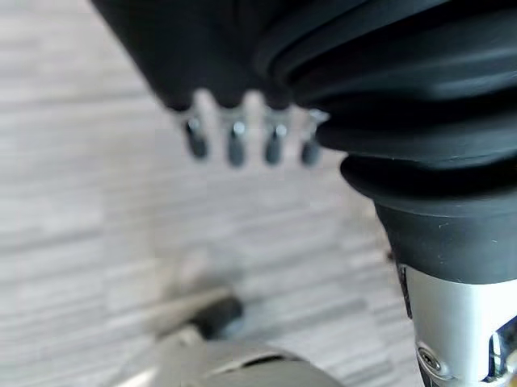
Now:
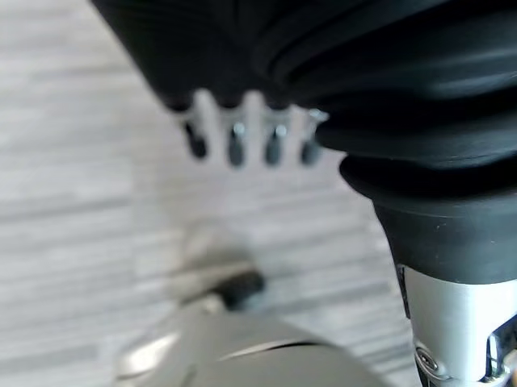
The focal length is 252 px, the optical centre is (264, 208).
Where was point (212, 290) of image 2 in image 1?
[189, 321]
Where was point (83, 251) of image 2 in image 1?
[52, 288]
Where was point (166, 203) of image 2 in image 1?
[140, 232]
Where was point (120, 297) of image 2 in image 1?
[92, 335]
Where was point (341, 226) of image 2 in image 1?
[318, 246]
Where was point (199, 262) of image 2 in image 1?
[175, 291]
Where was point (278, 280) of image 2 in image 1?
[257, 304]
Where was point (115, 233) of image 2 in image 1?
[86, 266]
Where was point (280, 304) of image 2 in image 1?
[261, 329]
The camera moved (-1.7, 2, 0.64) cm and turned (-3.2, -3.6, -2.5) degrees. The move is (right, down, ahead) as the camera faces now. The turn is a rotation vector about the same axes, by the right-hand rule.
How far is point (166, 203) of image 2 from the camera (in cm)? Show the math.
Same point in image 1: (140, 232)
Lens distortion: small
Corrected for the turn = (140, 232) rotated by (3.2, 3.6, 2.5) degrees = (159, 212)
Disparity in y = 212 - 203 = 9 px, too small to triangulate
Depth ≈ 54.4 cm
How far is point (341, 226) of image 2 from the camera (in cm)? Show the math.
Same point in image 1: (318, 246)
Lens distortion: small
Corrected for the turn = (318, 246) rotated by (3.2, 3.6, 2.5) degrees = (333, 235)
Disparity in y = 235 - 226 = 9 px, too small to triangulate
Depth ≈ 57.9 cm
